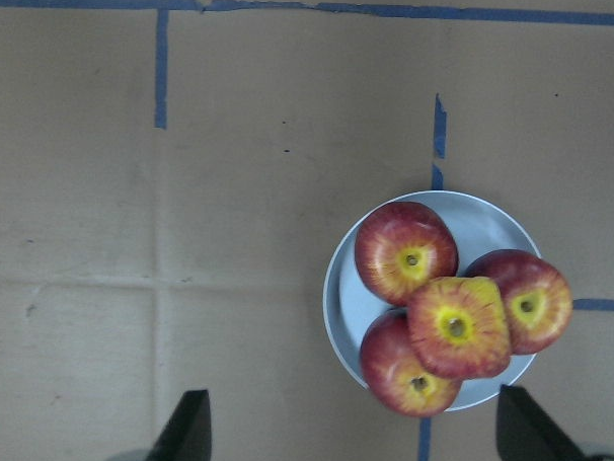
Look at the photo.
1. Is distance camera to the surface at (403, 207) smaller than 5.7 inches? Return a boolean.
False
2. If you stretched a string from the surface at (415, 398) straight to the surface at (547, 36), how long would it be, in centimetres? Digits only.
30.4
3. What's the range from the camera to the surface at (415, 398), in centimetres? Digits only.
33.4
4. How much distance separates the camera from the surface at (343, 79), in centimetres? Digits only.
38.7
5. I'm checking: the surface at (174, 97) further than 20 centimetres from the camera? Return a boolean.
True
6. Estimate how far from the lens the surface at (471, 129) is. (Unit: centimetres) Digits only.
38.4
